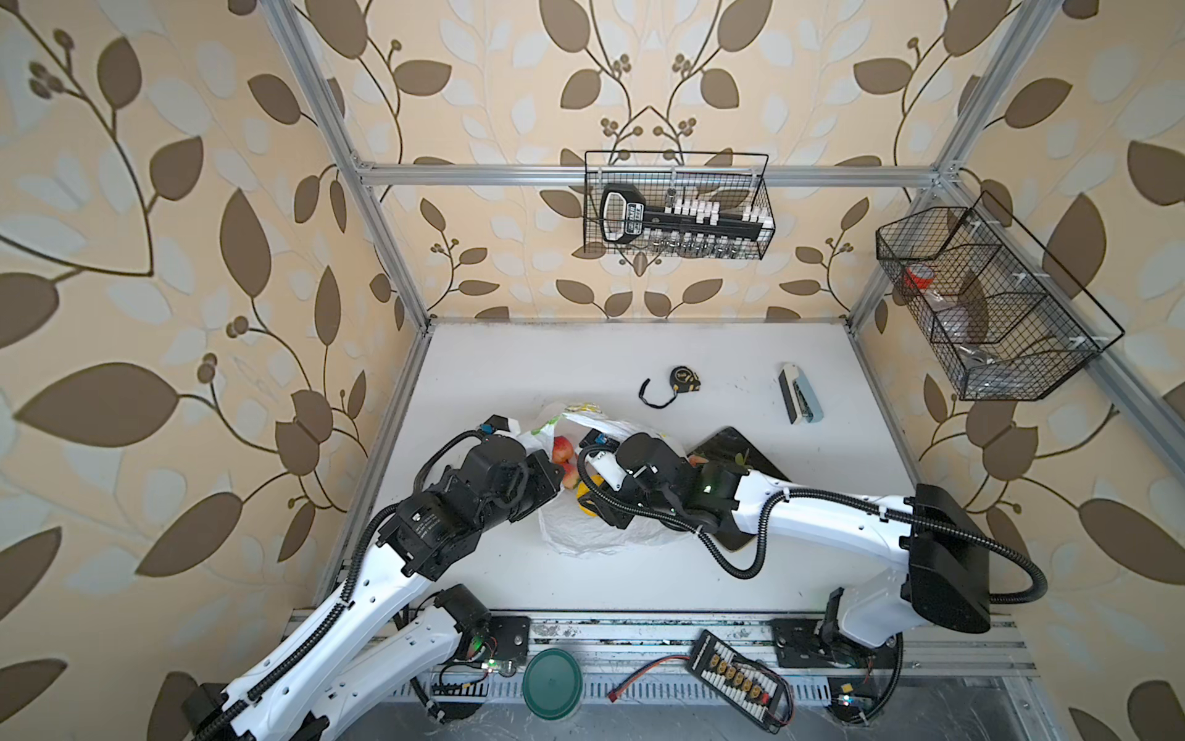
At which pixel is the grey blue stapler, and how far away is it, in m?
(796, 392), 1.042 m
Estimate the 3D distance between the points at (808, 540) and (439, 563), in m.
0.40
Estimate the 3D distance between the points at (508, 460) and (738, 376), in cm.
73.4
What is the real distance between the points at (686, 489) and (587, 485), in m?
0.13
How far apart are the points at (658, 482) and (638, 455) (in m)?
0.04
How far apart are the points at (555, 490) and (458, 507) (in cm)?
13.4
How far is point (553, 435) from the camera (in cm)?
66.4
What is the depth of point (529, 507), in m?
0.63
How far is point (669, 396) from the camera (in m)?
1.08
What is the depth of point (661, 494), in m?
0.58
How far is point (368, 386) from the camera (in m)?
1.02
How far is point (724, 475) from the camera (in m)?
0.57
